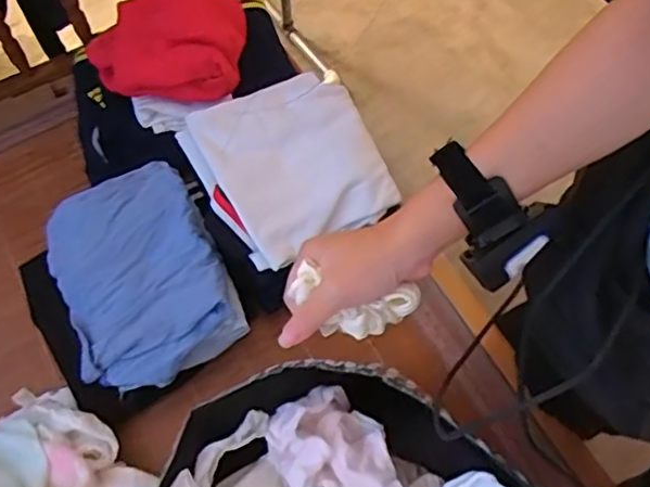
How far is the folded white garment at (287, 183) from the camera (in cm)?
80.3
